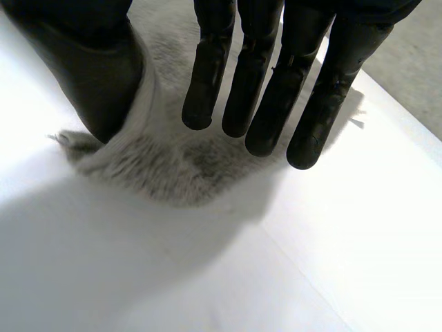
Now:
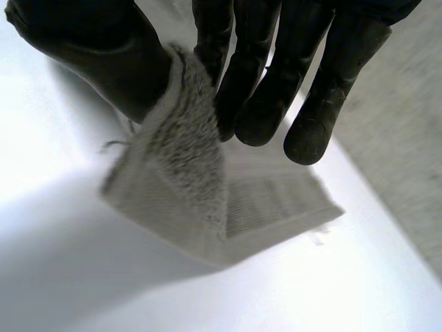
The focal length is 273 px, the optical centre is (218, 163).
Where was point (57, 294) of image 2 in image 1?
[164, 207]
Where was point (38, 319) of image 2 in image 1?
[155, 229]
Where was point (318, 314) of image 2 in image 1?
[405, 220]
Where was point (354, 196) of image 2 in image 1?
[397, 118]
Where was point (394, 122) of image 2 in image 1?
[426, 33]
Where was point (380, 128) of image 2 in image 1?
[411, 44]
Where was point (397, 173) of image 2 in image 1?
[436, 88]
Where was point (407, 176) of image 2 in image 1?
out of view
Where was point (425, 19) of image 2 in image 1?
out of view
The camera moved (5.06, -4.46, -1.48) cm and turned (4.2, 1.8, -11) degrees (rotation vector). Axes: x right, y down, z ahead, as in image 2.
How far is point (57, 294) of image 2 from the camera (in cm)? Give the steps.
In image 1: (164, 207)
Lens distortion: small
Without the rotation = (164, 207) rotated by (-4.2, -1.8, 11) degrees = (145, 216)
Shift in x = 145 - 57 = 88 px
Pixels from centre = 145 - 218 = -73 px
Depth = (focal length · move right - pixels from centre · move ahead) / shift = (273 · 5.06 - (-73) · (-1.48)) / 88 = (1381.38 - 108.04) / 88 = 1273.34 / 88 = 14.5 cm
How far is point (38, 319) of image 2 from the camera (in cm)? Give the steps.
In image 1: (155, 229)
Lens distortion: small
Without the rotation = (155, 229) rotated by (-4.2, -1.8, 11) degrees = (131, 237)
Shift in x = 131 - 38 = 93 px
Pixels from centre = 131 - 218 = -87 px
Depth = (focal length · move right - pixels from centre · move ahead) / shift = (273 · 5.06 - (-87) · (-1.48)) / 93 = (1381.38 - 128.76) / 93 = 1252.62 / 93 = 13.5 cm
